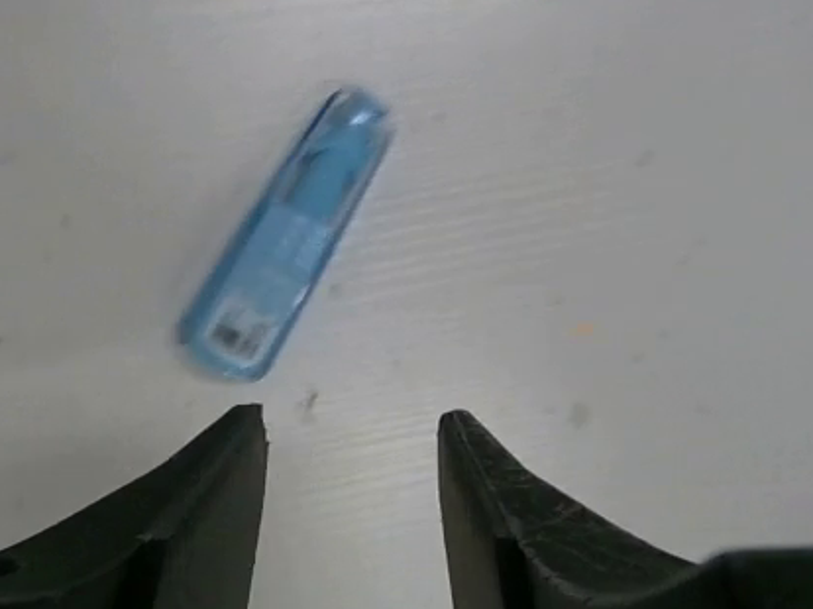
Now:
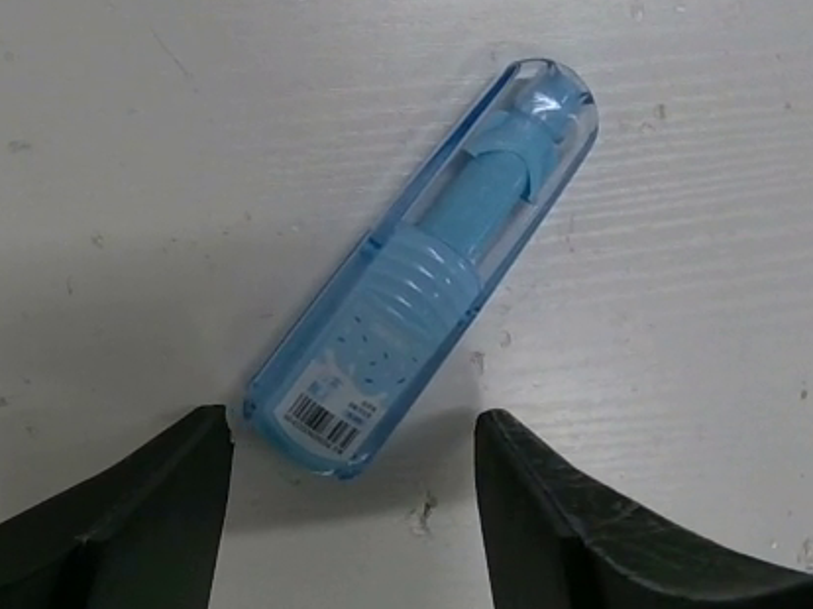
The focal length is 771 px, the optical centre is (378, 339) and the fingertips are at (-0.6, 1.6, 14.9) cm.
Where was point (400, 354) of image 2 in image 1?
[283, 287]
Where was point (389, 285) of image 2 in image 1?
[270, 243]
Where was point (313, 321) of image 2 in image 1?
[223, 269]
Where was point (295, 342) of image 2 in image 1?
[212, 285]
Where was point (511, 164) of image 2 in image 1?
[340, 158]
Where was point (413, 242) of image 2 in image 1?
[283, 213]
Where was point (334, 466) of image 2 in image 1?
[246, 371]
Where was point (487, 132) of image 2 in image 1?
[321, 138]
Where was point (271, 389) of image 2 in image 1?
[200, 322]
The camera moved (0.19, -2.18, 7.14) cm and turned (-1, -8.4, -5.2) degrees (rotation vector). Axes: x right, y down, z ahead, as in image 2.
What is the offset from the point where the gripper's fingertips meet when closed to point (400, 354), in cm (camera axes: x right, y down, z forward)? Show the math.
Same point in image 1: (283, 287)
Lens distortion: small
Corrected for the turn = (283, 287) rotated by (1, 8.4, 5.2) degrees = (402, 271)
Shift in y = 271 - 354 = -83 px
Pixels from centre = 271 - 339 = -68 px
Depth = (focal length * move down - pixels from centre * move ahead) / shift = (771 * (-2.18) - (-68) * 7.14) / (-83) = (-1680.78 - (-485.52)) / (-83) = -1195.26 / (-83) = 14.4 cm
Right of the camera = (x - centre x) * depth / focal length = (400 - 378) * 14.4 / 771 = 0.4 cm
Down from the camera = (y - centre y) * depth / focal length = (354 - 339) * 14.4 / 771 = 0.3 cm
Offset = (right, down, depth) - fingertips = (0.4, 0.3, 14.4) - (-0.6, 1.6, 14.9) = (1.0, -1.3, -0.5) cm
If I closed now, would that point be between the fingertips? maybe
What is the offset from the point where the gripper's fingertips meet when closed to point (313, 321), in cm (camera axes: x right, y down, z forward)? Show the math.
Same point in image 1: (223, 269)
Lens distortion: small
Corrected for the turn = (223, 269) rotated by (1, 8.4, 5.2) degrees = (345, 248)
Shift in y = 248 - 321 = -73 px
Pixels from centre = 248 - 339 = -91 px
Depth = (focal length * move down - pixels from centre * move ahead) / shift = (771 * (-2.18) - (-91) * 7.14) / (-73) = (-1680.78 - (-649.74)) / (-73) = -1031.04 / (-73) = 14.1 cm
Right of the camera = (x - centre x) * depth / focal length = (313 - 378) * 14.1 / 771 = -1.2 cm
Down from the camera = (y - centre y) * depth / focal length = (321 - 339) * 14.1 / 771 = -0.3 cm
Offset = (right, down, depth) - fingertips = (-1.2, -0.3, 14.1) - (-0.6, 1.6, 14.9) = (-0.6, -1.9, -0.8) cm
If I closed now, would that point be between the fingertips? no
